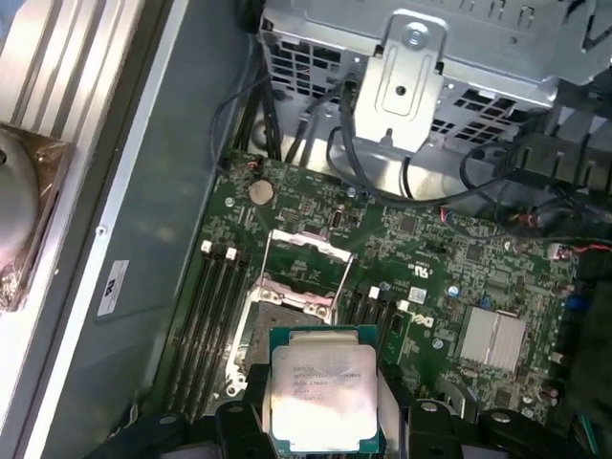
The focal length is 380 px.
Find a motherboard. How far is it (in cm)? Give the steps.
Location: (466, 310)
Opposite edges: (187, 275), (549, 369)
Apparent span = sqrt((549 - 187)^2 + (369 - 275)^2) = 374 px
True span ≈ 30.2 cm
Distance from the camera = focal length * true span / apparent span = 380 * 30.2 / 374 = 30.7 cm
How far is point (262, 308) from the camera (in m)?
0.304
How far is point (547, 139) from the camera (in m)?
0.237
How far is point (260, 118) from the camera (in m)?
0.334
